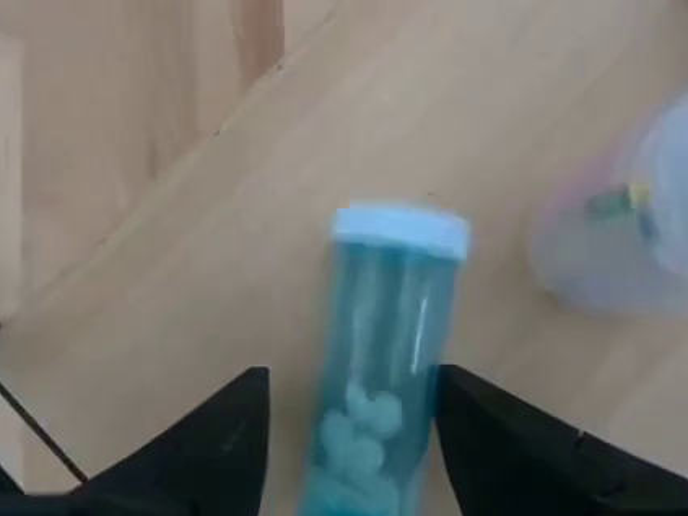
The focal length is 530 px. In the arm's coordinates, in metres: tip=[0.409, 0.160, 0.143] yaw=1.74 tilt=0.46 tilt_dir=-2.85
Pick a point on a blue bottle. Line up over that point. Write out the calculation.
Blue bottle: at (400, 244)
Going straight down, the gripper lands at: (350, 384)
Gap right in the picture ≈ 0.009 m
Gap up in the picture ≈ 0.027 m
Picture right, in the arm's axes = (cos(yaw), sin(yaw)) = (cos(1.74), sin(1.74)) = (-0.168, 0.986)
Picture up, in the arm's axes = (-sin(yaw), cos(yaw)) = (-0.986, -0.168)
Move = gap right × picture right + gap up × picture up = 0.009 × (-0.168, 0.986) + 0.027 × (-0.986, -0.168) = (-0.028, 0.004) m
New position = tip + move = (0.409, 0.160) + (-0.028, 0.004) = (0.381, 0.164) m
Length of the move = √((-0.028)² + 0.004²) = 0.028 m
Lined up already (within 0.02 m)? 0.028 ≥ 0.02, so no
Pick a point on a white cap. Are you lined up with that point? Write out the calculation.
White cap: at (430, 230)
Going straight down, the gripper lands at: (350, 384)
Gap right in the picture ≈ 0.014 m
Gap up in the picture ≈ 0.029 m
Picture right, in the arm's axes = (cos(yaw), sin(yaw)) = (cos(1.74), sin(1.74)) = (-0.168, 0.986)
Picture up, in the arm's axes = (-sin(yaw), cos(yaw)) = (-0.986, -0.168)
Move = gap right × picture right + gap up × picture up = 0.014 × (-0.168, 0.986) + 0.029 × (-0.986, -0.168) = (-0.031, 0.009) m
New position = tip + move = (0.409, 0.160) + (-0.031, 0.009) = (0.378, 0.169) m
Length of the move = √((-0.031)² + 0.009²) = 0.032 m
Lined up (within 0.02 m)? 0.032 ≥ 0.02, so no
